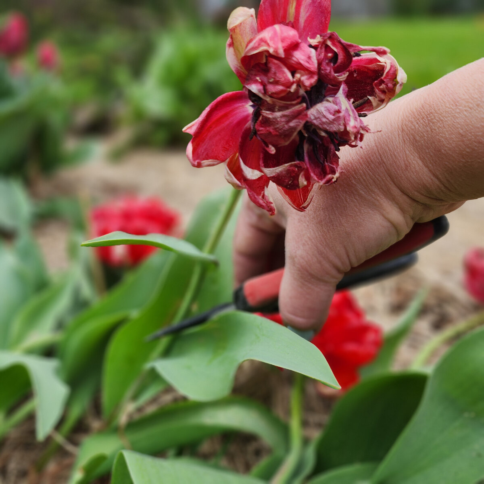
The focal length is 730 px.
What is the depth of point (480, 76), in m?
0.317
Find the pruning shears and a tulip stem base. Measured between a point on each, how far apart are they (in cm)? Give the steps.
Pruning shears: pixel (356, 276), depth ≈ 41.4 cm
Tulip stem base: pixel (183, 305), depth ≈ 45.2 cm
Offset across the image ≈ 10.3 cm
Depth offset = 45.2 − 41.4 = 3.8 cm
Straight-line distance = √(offset across the image² + depth offset²) = √(10.3² + 3.8²) = 11.0 cm
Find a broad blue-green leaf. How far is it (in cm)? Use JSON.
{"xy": [158, 309], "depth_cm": 47.8}
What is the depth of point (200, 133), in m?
0.326
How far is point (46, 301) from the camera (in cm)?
60.7
